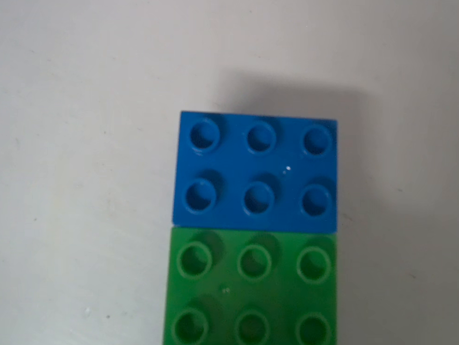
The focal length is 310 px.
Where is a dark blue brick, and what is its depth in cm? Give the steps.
Position in the image: (256, 166)
Edge pixels: (176, 168), (337, 177)
Apparent size = √((337 - 176)² + (177 - 168)²) = 161 px
Actual size ≈ 4.5 cm
Distance from the camera = focal length × actual size / apparent size = 310 × 4.5 / 161 = 8.7 cm
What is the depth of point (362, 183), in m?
0.129
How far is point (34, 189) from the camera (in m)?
0.121
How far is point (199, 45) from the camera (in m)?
0.134
